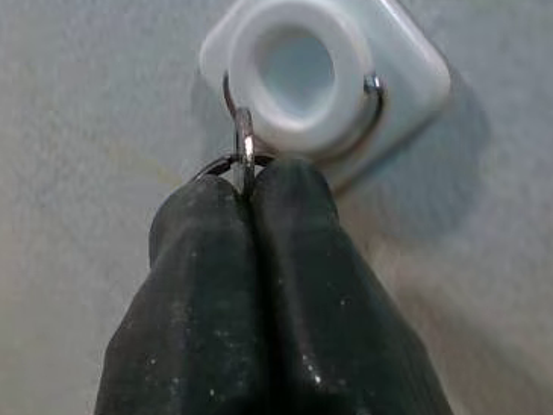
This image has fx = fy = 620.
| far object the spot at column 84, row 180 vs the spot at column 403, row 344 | the spot at column 84, row 180 |
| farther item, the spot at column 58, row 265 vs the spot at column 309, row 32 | the spot at column 58, row 265 |
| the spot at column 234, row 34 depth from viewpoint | 11.4 centimeters |
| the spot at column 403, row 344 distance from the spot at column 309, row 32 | 5.9 centimeters |
